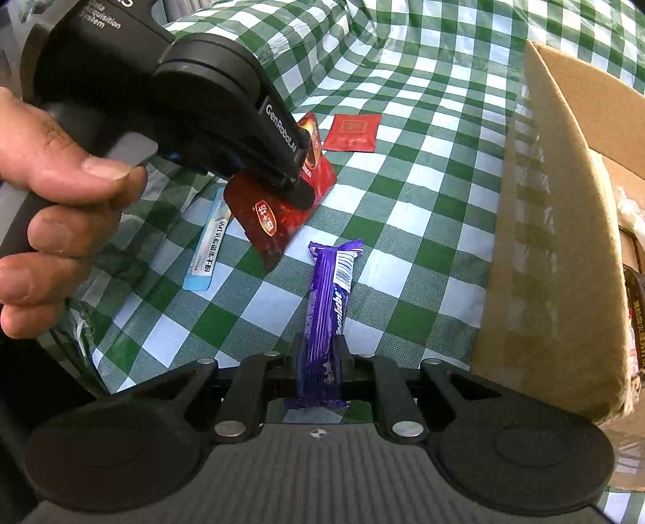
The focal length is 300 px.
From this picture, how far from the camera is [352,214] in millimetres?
239

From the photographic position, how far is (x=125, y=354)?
0.190 metres

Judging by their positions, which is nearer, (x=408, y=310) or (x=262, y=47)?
(x=408, y=310)

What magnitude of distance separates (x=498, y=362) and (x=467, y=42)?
1.638ft

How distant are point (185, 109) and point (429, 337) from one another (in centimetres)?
17.7

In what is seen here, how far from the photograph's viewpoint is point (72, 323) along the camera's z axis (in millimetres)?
181

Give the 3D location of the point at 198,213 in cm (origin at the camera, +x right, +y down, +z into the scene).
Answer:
(-11.4, -5.4, 26.3)

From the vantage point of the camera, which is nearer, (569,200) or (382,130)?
(569,200)

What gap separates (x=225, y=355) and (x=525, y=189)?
225 millimetres

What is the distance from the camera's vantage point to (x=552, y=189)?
0.112 m

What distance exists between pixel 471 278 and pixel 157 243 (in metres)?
0.258

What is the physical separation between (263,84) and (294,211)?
11.7 centimetres

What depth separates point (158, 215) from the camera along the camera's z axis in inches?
9.31

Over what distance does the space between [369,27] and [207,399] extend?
579mm

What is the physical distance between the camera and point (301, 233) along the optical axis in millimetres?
233

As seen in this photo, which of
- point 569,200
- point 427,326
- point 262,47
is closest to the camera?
point 569,200

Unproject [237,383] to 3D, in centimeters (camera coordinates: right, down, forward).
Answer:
(-2.3, 3.1, 7.6)

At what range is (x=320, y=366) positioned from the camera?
0.126 m

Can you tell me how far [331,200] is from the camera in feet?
0.824

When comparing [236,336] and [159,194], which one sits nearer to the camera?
[236,336]

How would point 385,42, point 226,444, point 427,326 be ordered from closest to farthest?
point 226,444, point 427,326, point 385,42

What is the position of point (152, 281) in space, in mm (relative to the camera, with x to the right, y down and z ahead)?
(-141, 9, 225)

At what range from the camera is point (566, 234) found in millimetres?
89
